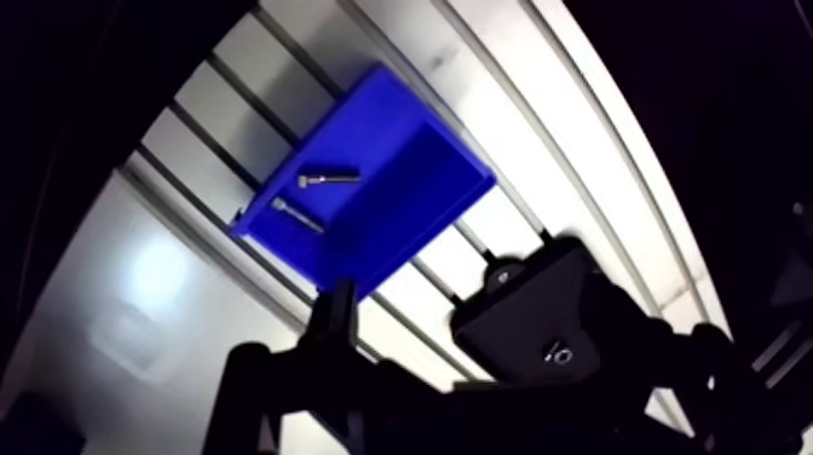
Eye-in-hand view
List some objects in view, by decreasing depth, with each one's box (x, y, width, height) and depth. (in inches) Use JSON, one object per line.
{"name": "blue plastic bin", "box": [232, 67, 263, 232], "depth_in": 13.9}
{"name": "metal bolt", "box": [298, 174, 63, 15], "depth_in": 13.7}

